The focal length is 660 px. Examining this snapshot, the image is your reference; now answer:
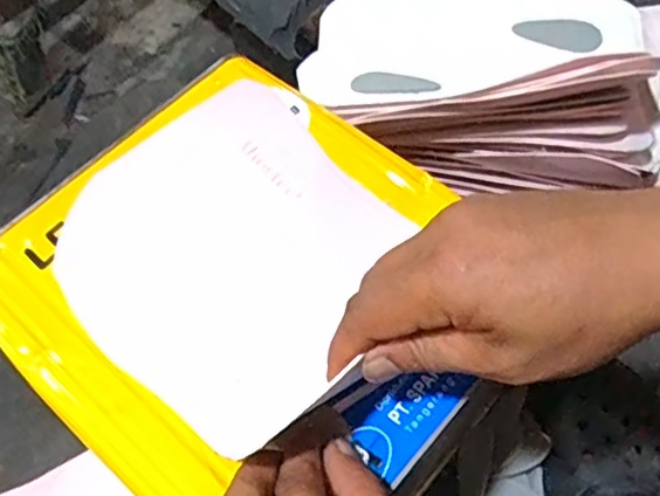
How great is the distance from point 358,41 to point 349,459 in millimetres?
412

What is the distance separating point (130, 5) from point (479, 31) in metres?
0.47

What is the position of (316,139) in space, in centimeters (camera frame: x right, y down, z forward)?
(-0.8, -6.7, 40.8)

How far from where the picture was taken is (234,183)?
394 millimetres

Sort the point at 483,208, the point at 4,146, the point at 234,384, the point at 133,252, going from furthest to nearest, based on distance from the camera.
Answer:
the point at 4,146, the point at 133,252, the point at 234,384, the point at 483,208

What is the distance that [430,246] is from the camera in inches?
9.62

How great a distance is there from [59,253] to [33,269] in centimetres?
1.6

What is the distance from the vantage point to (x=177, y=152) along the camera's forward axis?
0.40 metres

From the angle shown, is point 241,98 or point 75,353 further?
point 241,98

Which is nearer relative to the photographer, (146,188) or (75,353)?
(75,353)

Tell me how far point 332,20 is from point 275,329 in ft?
1.17

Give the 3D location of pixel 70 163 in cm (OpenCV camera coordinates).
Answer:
(-27.1, -8.9, 69.3)

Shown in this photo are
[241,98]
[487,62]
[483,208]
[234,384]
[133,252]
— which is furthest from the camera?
[487,62]

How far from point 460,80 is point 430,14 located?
0.220ft

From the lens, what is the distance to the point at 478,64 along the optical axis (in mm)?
576

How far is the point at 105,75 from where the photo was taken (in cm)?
77.1

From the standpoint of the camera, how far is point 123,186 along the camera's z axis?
0.39m

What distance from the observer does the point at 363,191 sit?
1.293 feet

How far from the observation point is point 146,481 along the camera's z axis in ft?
1.02

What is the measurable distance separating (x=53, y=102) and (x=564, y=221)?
0.67m

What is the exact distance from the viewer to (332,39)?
1.968 ft

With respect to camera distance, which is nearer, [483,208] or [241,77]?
[483,208]

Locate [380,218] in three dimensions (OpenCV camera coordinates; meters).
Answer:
(0.029, -0.017, 0.383)
